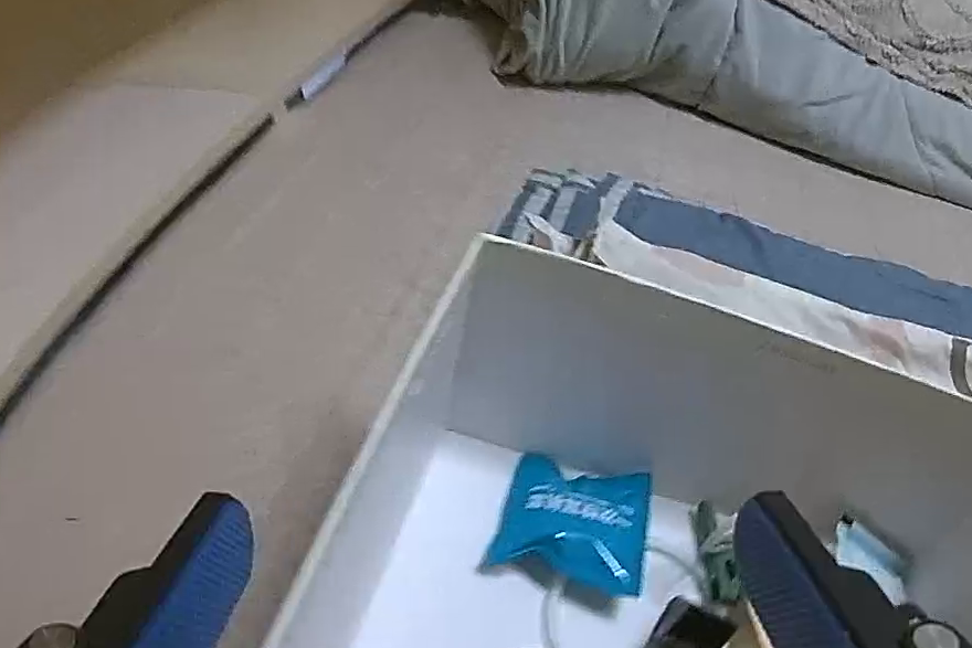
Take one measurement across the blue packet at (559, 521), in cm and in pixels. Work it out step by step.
Actual size ≈ 6.2 cm
Opposite edges: (502, 511), (645, 536)
Size in the image = √((645 − 502)² + (536 − 511)²) = 145 px
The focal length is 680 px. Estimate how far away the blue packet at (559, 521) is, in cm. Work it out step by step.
Depth = focal length × actual size ÷ size in the image = 680 × 6.2 ÷ 145 = 29.1 cm
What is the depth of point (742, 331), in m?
0.235
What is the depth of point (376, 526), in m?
0.213
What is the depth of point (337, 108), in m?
0.553
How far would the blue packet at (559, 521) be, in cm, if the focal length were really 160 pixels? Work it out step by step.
Depth = focal length × actual size ÷ size in the image = 160 × 6.2 ÷ 145 = 6.8 cm
